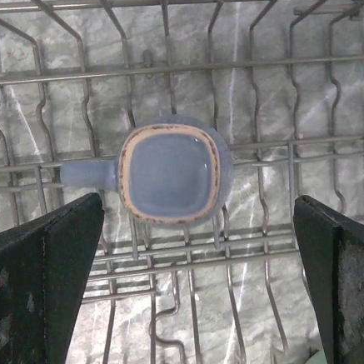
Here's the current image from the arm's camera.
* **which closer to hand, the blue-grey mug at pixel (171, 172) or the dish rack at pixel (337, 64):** the blue-grey mug
